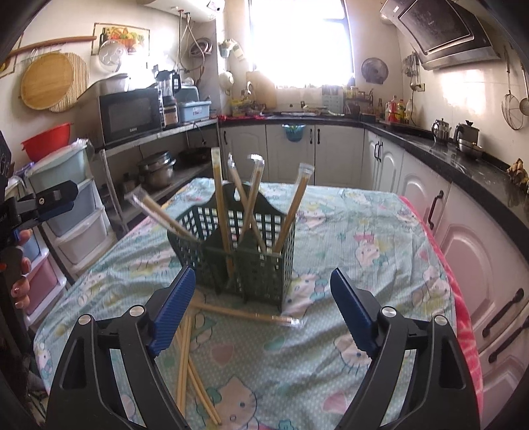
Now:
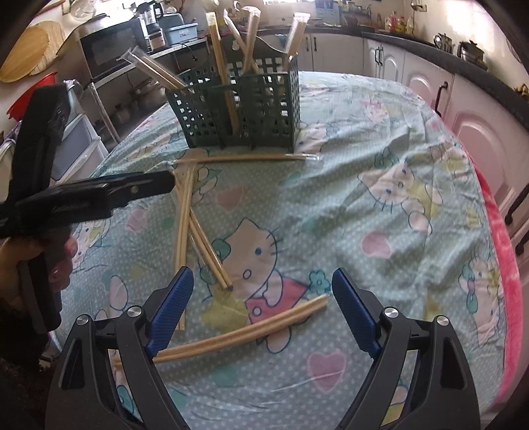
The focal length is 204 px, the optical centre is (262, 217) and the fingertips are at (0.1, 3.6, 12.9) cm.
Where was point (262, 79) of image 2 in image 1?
[259, 256]
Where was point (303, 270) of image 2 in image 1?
[274, 420]
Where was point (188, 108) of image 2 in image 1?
[188, 249]
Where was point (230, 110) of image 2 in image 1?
[227, 264]
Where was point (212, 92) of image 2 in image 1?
[211, 252]
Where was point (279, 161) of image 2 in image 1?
[268, 324]
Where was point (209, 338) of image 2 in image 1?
out of view
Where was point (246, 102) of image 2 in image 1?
[242, 268]
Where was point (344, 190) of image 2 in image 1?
[319, 356]
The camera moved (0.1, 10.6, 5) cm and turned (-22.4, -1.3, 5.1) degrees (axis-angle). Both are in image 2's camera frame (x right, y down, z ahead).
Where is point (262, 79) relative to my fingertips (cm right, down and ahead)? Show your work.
Match in image 1: (259, 256)
Lens distortion: too large to triangulate
Depth by eye ≈ 18.8 cm
Right of the camera ≈ 0.0 cm
Down from the camera ≈ -15.3 cm
From the fingertips = (right, down, depth) - fingertips = (0.0, -15.3, 18.8) - (0.1, 3.6, 12.9) = (-0.1, -18.9, 5.9) cm
Between the fingers? no
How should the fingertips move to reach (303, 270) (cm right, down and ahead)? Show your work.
Match in image 1: (274, 420)
Lens distortion: too large to triangulate
Depth by eye ≈ 15.8 cm
Right of the camera ≈ 3.3 cm
Down from the camera ≈ 4.2 cm
From the fingertips = (right, down, depth) - fingertips = (3.3, 4.2, 15.8) - (0.1, 3.6, 12.9) = (3.2, 0.6, 2.9) cm
Between the fingers? no
